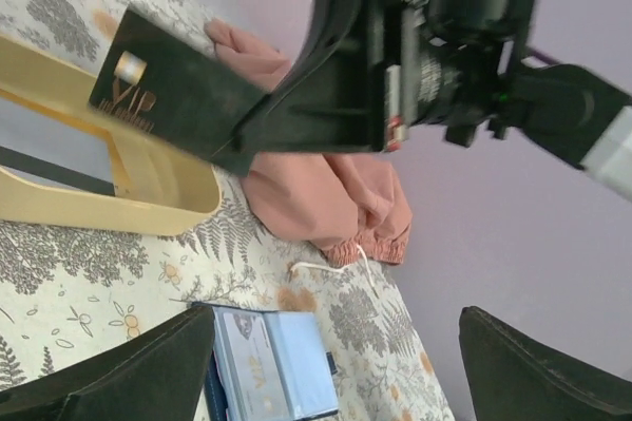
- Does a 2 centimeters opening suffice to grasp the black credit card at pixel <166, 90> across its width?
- no
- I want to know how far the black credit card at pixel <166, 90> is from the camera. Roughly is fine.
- ~22 centimeters
